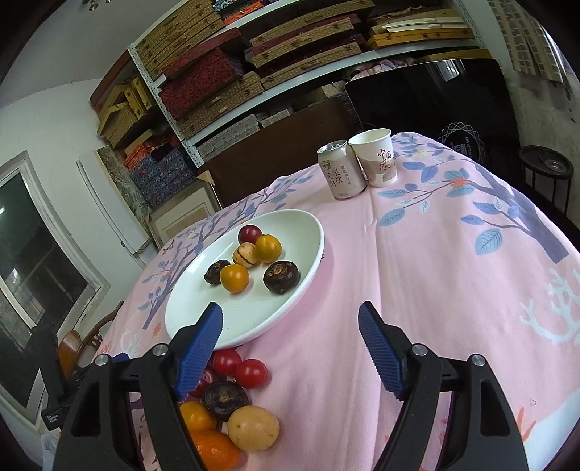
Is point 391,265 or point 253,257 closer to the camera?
point 391,265

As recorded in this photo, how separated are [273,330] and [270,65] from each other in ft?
3.919

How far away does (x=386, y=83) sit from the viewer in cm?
72.8

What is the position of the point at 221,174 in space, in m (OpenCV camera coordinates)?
(-0.398, -0.412, 1.184)

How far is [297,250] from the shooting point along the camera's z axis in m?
0.302

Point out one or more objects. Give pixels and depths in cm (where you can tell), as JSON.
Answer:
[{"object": "yellow fruit", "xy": [254, 428], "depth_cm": 11.6}, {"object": "white plate", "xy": [250, 319], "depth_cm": 24.2}, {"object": "black panel", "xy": [435, 98], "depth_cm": 70.5}, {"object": "paper cup", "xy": [375, 158], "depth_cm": 30.4}, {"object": "wooden chair", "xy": [83, 344]}, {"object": "drink can", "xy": [341, 170], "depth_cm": 33.4}]

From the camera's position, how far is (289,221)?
1.136 feet

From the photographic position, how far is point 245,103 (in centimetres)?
96.1

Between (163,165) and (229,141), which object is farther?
(163,165)

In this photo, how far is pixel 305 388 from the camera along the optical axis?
0.516ft

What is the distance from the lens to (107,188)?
3.676 ft

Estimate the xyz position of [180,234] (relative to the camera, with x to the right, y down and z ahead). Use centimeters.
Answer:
(-37.8, -4.4, 69.3)

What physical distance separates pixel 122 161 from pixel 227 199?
992mm

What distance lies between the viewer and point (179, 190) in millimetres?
1366

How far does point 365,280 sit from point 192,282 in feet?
0.922

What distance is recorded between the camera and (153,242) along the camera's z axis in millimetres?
1461

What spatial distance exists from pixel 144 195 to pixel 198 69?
104.0 centimetres

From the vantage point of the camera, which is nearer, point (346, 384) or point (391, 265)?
point (346, 384)
